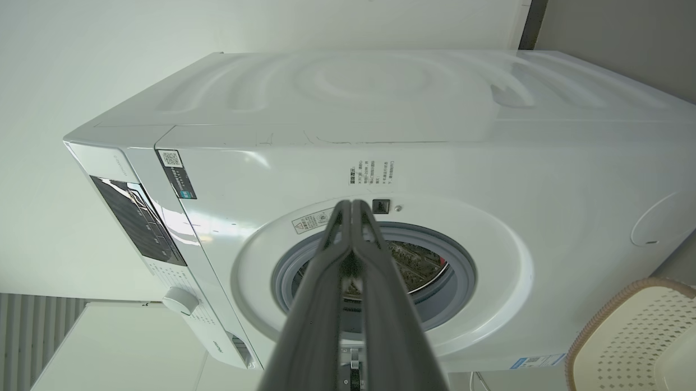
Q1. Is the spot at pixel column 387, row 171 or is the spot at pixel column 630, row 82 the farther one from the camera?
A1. the spot at pixel column 630, row 82

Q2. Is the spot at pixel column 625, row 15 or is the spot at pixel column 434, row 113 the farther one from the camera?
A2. the spot at pixel column 625, row 15

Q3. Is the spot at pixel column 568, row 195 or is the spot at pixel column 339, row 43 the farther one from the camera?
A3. the spot at pixel column 339, row 43

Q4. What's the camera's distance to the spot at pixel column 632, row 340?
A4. approximately 16.5in

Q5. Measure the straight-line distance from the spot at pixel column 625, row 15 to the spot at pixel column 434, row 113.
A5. approximately 19.9in

